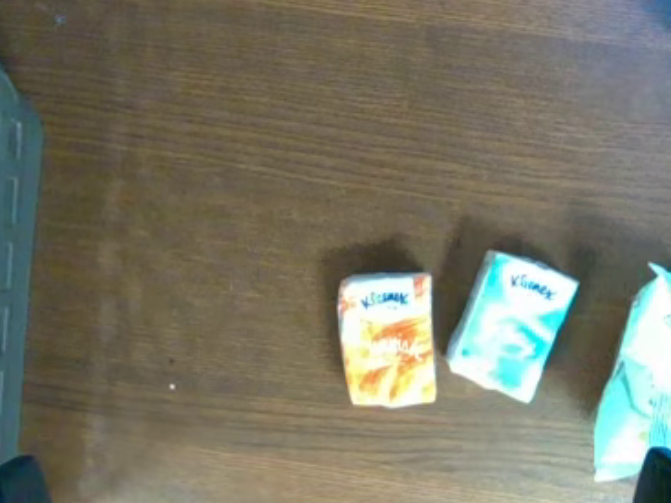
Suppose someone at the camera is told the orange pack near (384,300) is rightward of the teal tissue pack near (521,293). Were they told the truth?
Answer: no
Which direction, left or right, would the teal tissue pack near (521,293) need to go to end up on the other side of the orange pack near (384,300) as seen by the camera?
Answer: left
